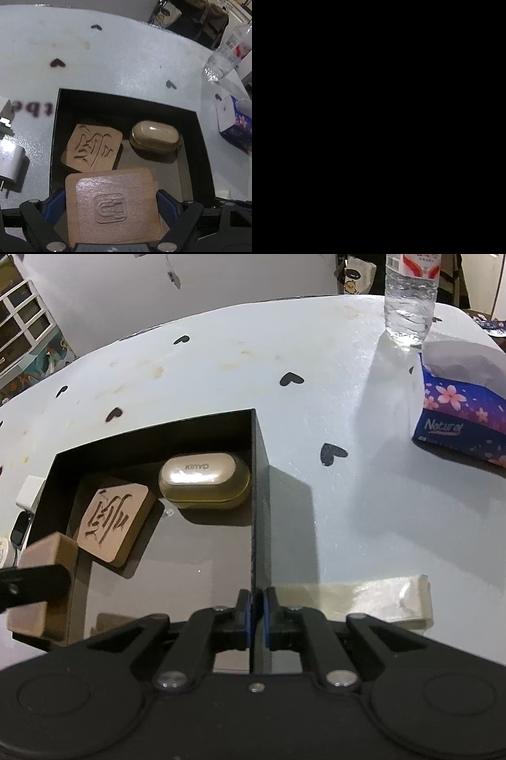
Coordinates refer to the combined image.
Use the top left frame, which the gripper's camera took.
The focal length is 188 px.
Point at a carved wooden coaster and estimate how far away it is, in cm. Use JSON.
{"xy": [92, 147], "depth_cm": 23.2}
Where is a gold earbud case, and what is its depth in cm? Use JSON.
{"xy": [155, 136], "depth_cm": 24.7}
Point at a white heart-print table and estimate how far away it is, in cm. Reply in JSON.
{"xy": [37, 48], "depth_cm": 30.0}
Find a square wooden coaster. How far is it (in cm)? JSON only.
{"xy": [112, 206], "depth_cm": 12.9}
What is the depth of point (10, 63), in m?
0.270
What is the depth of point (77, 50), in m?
0.326
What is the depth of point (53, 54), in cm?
30.5
